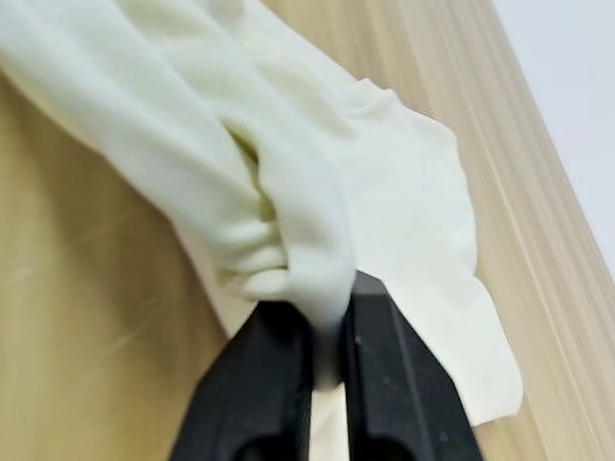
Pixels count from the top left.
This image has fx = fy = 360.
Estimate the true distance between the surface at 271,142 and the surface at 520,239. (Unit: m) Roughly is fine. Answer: 0.40 metres
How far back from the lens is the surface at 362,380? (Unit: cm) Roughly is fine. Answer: 6 centimetres
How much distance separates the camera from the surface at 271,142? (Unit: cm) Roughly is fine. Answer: 7 centimetres
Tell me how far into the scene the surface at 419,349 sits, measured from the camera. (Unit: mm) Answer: 62 millimetres
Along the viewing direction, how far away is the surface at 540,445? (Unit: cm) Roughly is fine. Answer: 27 centimetres
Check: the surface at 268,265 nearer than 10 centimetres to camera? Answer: yes
